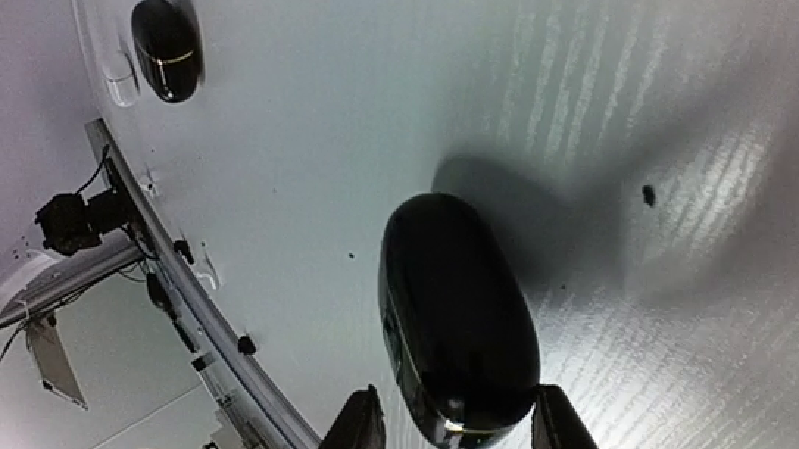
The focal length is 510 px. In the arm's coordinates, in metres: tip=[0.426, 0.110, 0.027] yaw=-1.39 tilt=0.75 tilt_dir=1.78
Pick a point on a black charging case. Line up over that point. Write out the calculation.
Black charging case: at (462, 348)
Where the gripper would land: (545, 332)
Gap right in the picture ≈ 0.002 m
Gap up in the picture ≈ 0.023 m (as if seen from straight overhead; perspective puts the point's pixel below the landing spot)
Picture right, in the arm's axes = (cos(yaw), sin(yaw)) = (cos(-1.39), sin(-1.39)) = (0.180, -0.984)
Picture up, in the arm's axes = (-sin(yaw), cos(yaw)) = (0.984, 0.180)
Move = gap right · picture right + gap up · picture up = 0.002 · (0.180, -0.984) + 0.023 · (0.984, 0.180) = (0.023, 0.002) m
New position = tip + move = (0.426, 0.110) + (0.023, 0.002) = (0.449, 0.112) m
Distance to move = √(0.023² + 0.002²) = 0.023 m
Lined up already (within 0.02 m)? 0.023 ≥ 0.02, so no
